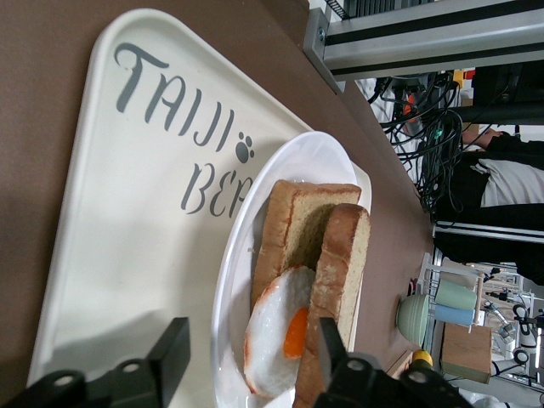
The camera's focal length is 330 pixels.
1. How far from the tips of my gripper is the fried egg, in mm? Write numbers in words.
forty-seven millimetres
2. Are my fingertips within 60 millimetres of the plate near (312, 157)? (yes/no)
no
